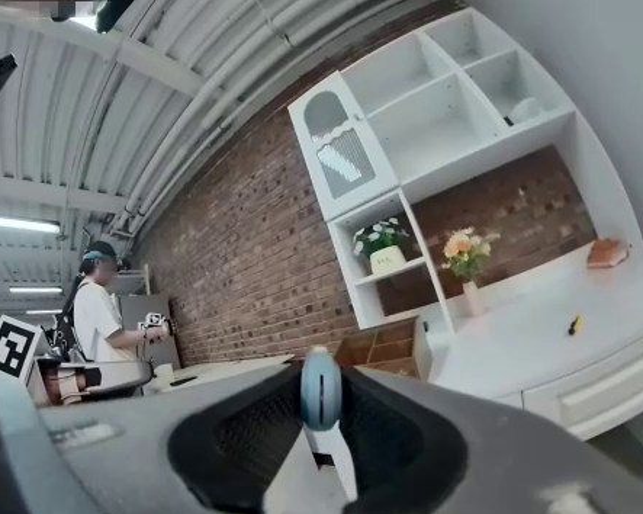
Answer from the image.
In this image, which is closer: pixel (259, 73) or pixel (272, 392)?
[1] pixel (272, 392) [2] pixel (259, 73)
Answer: [1]
In this image, which is closer: pixel (244, 347) or pixel (515, 199)?
[1] pixel (515, 199) [2] pixel (244, 347)
Answer: [1]
In this image, which is closer: pixel (295, 153) or pixel (386, 279)?
[1] pixel (295, 153) [2] pixel (386, 279)
Answer: [2]
How distant is pixel (272, 392) from pixel (386, 279)?
[1] 13.6 inches [2] 65.4 inches [3] 38.8 inches [4] 23.0 inches
Answer: [3]
Depth reading at pixel (150, 372)?
[1] 2.0 inches [2] 1.0 inches [3] 8.0 inches [4] 4.0 inches
Answer: [3]
dist pixel (259, 73) to pixel (295, 153)?
[1] 26.1 inches [2] 55.7 inches
Answer: [1]
Quick check: how far is pixel (150, 372) from pixel (244, 347)?
[1] 55.4 inches [2] 106.7 inches
Answer: [1]
